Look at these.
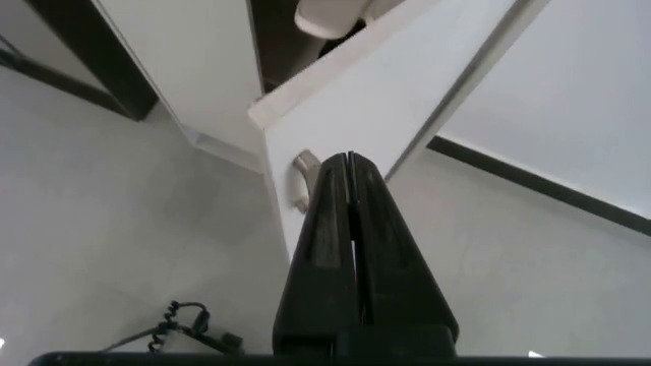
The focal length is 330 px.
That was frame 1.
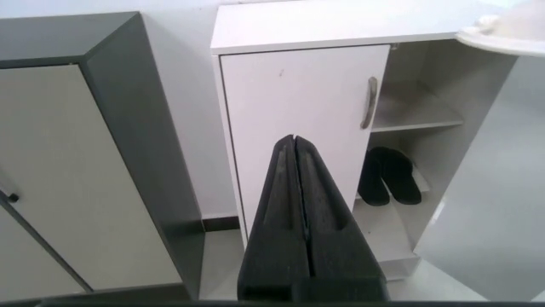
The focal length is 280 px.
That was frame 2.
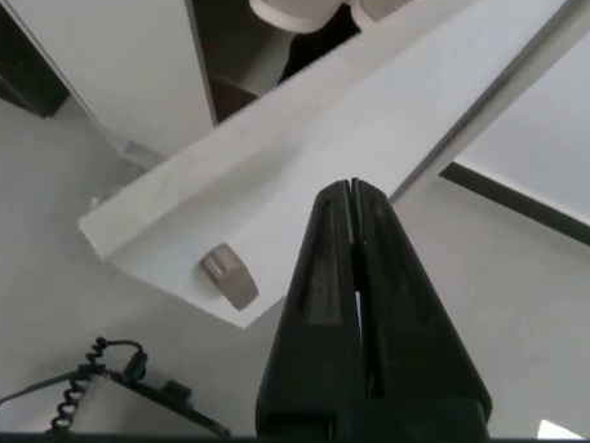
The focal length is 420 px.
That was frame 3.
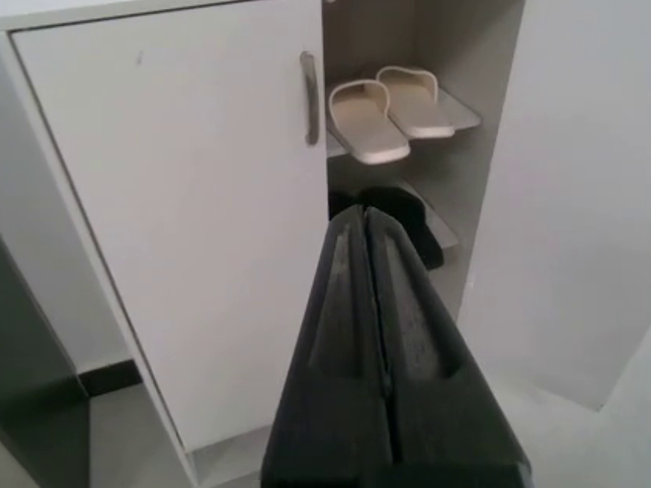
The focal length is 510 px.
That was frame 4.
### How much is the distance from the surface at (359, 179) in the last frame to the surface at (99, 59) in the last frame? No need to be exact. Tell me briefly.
50 cm or so.

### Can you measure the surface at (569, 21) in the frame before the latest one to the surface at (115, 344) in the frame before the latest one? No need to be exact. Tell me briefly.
Around 99 cm, point to point.

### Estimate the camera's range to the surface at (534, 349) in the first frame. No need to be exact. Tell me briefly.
Close to 100 cm.

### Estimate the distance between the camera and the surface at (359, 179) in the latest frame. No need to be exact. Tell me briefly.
Estimated at 82 cm.

